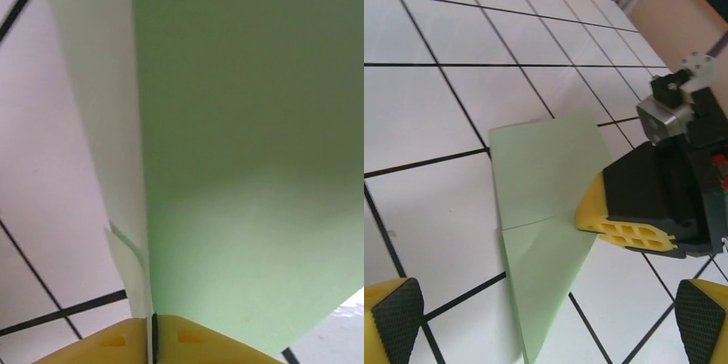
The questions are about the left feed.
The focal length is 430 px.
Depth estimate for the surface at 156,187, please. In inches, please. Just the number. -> 5.1
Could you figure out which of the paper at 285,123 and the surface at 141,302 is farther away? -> surface at 141,302
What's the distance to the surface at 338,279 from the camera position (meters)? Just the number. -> 0.114
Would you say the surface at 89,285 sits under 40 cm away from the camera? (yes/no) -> Yes
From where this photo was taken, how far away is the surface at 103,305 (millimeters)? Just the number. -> 175
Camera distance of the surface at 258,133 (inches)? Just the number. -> 4.2
